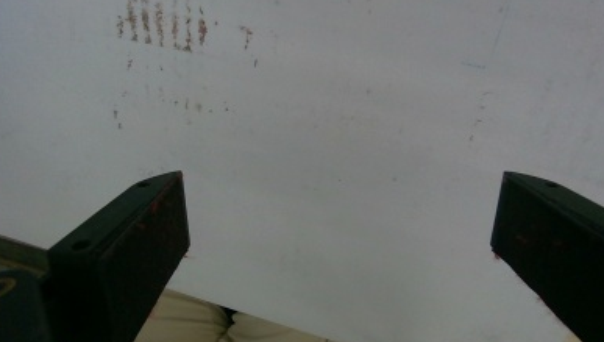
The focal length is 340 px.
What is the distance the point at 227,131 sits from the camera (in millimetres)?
275

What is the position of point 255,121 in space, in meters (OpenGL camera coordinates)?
(-0.037, 0.039, -0.267)

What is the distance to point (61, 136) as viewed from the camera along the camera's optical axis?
0.31 m

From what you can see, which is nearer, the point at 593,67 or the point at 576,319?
the point at 576,319

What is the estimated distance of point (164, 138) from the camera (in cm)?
29.0

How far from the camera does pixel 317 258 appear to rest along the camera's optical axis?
11.72 inches

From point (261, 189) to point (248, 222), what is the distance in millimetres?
35

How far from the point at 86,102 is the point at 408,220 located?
290 millimetres

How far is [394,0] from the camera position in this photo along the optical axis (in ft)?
0.71

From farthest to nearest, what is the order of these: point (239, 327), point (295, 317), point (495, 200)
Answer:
1. point (239, 327)
2. point (295, 317)
3. point (495, 200)

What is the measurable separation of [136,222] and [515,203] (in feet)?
0.28

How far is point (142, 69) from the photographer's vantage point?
10.75 inches

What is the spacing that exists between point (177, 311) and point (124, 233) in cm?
55.9

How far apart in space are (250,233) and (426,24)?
216 millimetres

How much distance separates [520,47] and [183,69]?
0.24 metres

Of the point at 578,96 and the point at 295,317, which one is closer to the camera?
the point at 578,96

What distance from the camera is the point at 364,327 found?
1.026 ft

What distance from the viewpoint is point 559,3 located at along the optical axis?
0.20 meters

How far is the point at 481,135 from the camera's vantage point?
0.23 m

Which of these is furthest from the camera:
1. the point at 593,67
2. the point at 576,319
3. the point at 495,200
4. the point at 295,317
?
the point at 295,317

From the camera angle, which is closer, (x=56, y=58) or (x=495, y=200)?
(x=495, y=200)

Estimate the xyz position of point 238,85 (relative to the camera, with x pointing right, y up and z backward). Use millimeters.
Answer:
(-49, 66, -260)

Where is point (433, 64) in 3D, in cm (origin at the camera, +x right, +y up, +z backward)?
(8.8, 7.1, -22.5)
